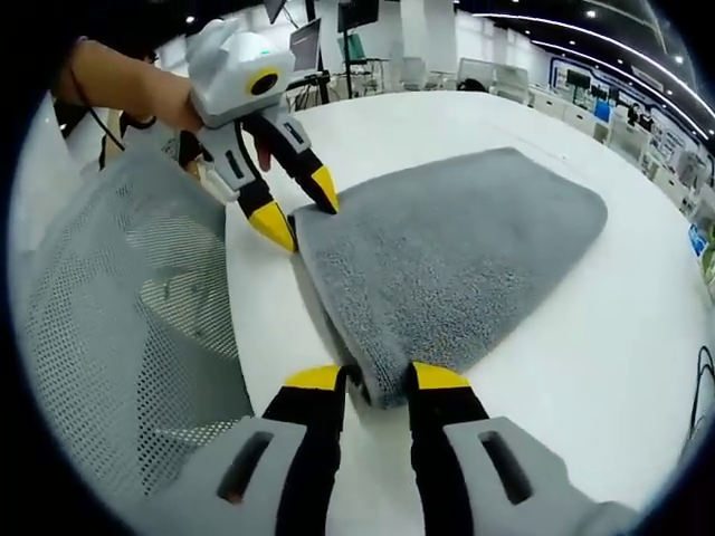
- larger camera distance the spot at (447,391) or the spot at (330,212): The spot at (330,212).
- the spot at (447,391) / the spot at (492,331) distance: 7.0 centimeters.
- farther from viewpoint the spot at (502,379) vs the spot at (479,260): The spot at (479,260).
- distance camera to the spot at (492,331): 13.1 centimeters.
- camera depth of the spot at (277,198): 27.5 centimeters.
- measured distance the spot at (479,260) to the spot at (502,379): 8.8 centimeters.
